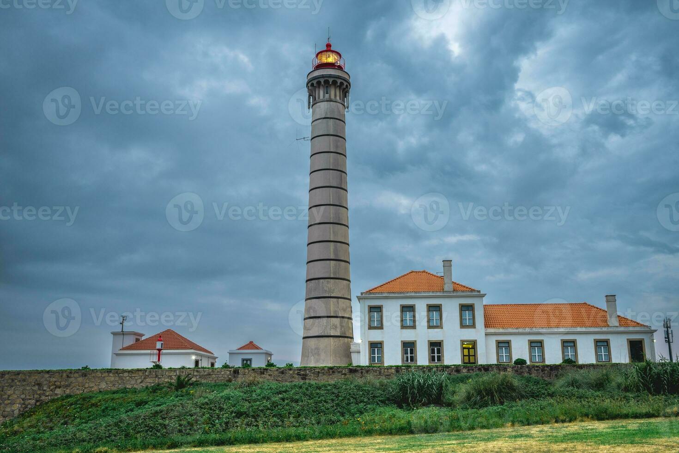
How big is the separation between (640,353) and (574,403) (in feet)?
55.7

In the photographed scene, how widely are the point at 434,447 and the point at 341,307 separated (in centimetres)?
2122

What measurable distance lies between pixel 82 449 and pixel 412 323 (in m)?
19.5

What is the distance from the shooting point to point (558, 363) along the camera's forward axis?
29578mm

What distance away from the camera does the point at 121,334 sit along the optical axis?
39.1 meters

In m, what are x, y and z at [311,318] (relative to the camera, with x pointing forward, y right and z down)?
(32.28, -1.54, 5.07)

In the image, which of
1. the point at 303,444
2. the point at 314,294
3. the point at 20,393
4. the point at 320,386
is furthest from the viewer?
the point at 314,294

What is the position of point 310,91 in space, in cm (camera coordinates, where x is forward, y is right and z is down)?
(3659, -184, -844)

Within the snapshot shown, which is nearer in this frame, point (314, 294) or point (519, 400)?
point (519, 400)

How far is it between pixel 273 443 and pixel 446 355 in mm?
18694

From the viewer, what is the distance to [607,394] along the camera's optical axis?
18.8m

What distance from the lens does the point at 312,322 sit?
106 ft

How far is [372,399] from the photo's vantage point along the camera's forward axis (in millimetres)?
19859

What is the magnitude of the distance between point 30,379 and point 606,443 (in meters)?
25.2

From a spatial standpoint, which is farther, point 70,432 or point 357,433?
point 70,432

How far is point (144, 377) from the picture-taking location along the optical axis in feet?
85.1

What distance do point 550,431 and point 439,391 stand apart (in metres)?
7.37

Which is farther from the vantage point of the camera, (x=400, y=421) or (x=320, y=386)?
(x=320, y=386)

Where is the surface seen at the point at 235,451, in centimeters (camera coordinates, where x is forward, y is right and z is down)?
(1276, -228, 491)

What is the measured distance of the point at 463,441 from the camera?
12000mm

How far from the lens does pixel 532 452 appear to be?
32.0 feet

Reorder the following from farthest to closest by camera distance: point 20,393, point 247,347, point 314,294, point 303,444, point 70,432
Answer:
point 247,347 → point 314,294 → point 20,393 → point 70,432 → point 303,444

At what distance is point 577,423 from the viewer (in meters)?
14.3
